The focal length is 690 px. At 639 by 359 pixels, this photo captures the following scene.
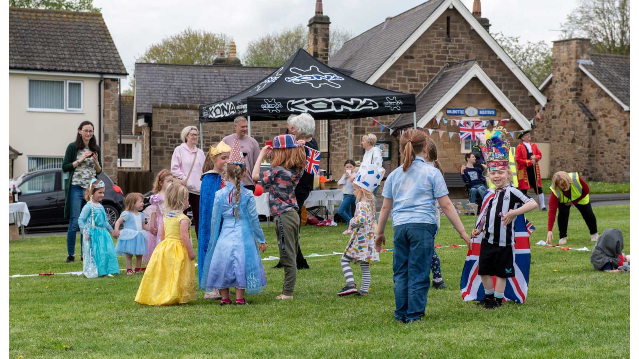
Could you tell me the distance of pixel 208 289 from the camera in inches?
289

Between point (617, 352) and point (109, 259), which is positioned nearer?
point (617, 352)

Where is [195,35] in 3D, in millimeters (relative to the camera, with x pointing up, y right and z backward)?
(12207, -10519, -58719)

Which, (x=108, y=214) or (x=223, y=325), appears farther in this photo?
(x=108, y=214)

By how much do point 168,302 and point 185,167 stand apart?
2.84 meters

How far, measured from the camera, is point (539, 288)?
8.07 m

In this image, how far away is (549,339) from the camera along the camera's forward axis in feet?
18.6

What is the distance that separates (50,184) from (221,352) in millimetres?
14258

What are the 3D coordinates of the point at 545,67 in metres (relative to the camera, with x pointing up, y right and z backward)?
(8.65, 17.40, -53.41)

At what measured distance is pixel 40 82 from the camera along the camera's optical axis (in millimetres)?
27391

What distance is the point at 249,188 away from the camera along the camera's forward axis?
10273mm

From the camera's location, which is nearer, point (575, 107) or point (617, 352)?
point (617, 352)

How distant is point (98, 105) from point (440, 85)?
13435mm

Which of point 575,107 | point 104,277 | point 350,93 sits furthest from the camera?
point 575,107

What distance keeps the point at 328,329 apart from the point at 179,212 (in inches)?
95.0

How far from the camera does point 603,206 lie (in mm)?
20797

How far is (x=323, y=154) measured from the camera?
30.1 m

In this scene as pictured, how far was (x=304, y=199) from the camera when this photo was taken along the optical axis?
9.96 meters

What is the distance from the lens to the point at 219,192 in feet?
23.8

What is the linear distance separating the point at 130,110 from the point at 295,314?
150 feet

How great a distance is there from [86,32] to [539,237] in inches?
871

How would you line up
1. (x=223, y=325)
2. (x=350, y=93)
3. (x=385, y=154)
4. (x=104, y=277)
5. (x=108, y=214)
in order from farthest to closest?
(x=385, y=154)
(x=108, y=214)
(x=350, y=93)
(x=104, y=277)
(x=223, y=325)

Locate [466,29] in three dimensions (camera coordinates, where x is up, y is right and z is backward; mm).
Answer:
(6079, 5934, -28078)
